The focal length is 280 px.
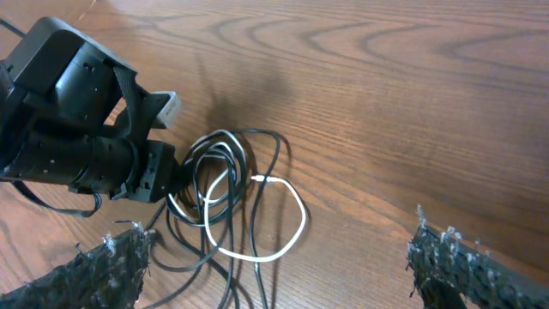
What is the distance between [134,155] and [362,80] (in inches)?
11.56

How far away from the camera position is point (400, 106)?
33.6cm

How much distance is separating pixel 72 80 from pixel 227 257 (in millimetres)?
232

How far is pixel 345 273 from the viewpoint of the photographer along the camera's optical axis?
0.27 m

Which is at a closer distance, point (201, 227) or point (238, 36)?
point (201, 227)

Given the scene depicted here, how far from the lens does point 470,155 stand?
0.935 ft

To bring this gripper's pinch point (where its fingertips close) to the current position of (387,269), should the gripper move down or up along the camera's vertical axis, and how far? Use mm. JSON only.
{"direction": "down", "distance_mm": 76}

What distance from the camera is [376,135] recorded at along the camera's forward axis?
32.9 cm

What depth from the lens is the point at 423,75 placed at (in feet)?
1.13

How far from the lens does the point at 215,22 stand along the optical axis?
54.6cm

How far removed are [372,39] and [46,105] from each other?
1.270 ft

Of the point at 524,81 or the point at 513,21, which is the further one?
the point at 513,21

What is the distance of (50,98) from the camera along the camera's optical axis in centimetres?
20.1

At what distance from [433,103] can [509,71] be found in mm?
87

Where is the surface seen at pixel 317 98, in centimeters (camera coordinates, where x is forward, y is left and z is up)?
(38.1, -6.3, 7.5)

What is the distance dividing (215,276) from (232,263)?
0.081ft

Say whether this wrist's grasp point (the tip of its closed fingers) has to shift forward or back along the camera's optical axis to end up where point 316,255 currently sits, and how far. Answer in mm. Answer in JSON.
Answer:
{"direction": "forward", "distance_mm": 196}

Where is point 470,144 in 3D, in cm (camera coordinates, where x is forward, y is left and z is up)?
(29.0, -20.9, 0.9)

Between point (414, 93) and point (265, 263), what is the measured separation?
0.27 meters

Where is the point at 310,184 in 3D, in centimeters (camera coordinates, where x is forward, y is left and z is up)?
(32.8, -4.5, -3.8)

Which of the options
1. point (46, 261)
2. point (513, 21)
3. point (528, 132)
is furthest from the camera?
point (46, 261)

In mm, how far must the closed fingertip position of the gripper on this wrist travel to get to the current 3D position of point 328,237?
216

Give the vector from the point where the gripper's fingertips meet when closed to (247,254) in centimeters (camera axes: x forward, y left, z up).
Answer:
(22.1, 2.7, -8.0)

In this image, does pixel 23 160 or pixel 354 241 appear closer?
pixel 23 160

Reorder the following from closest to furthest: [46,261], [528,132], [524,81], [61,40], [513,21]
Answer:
[61,40], [528,132], [524,81], [513,21], [46,261]

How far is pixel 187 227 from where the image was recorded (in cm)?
35.8

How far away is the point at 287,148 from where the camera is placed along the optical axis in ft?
1.19
